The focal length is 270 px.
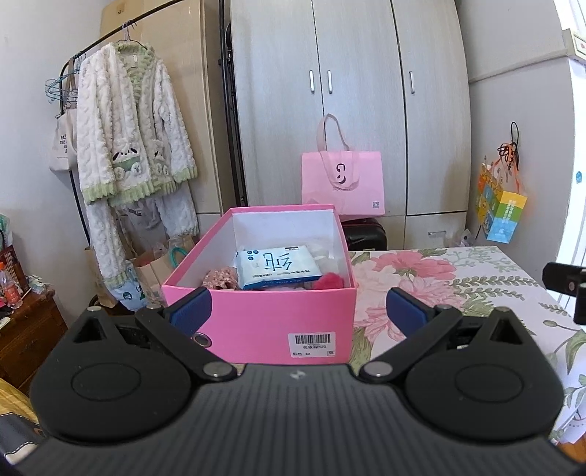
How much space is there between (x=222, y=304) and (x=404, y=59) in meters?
1.176

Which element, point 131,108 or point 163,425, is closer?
point 163,425

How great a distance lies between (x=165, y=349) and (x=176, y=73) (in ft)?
4.545

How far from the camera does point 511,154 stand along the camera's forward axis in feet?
2.356

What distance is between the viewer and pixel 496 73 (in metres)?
0.750

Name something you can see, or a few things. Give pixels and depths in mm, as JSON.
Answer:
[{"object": "white tissue pack", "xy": [277, 267], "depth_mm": 395}, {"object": "floral cloth", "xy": [438, 279], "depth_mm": 433}, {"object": "pink box", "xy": [256, 319], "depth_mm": 266}]

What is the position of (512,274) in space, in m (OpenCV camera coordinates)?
(0.423, 0.094, 0.406)

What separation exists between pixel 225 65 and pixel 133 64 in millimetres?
457

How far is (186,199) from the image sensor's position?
1.248 metres

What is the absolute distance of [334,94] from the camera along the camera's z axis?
40.14 inches

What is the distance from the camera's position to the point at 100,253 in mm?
822

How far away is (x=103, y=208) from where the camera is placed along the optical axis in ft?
2.625

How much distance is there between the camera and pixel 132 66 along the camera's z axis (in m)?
0.806

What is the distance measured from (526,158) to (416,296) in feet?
2.453

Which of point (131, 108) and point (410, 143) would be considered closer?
point (131, 108)

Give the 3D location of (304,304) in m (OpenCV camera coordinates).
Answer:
(0.008, 0.074, 0.255)

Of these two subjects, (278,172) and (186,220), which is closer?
(278,172)

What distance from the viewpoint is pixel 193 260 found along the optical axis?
0.349 metres
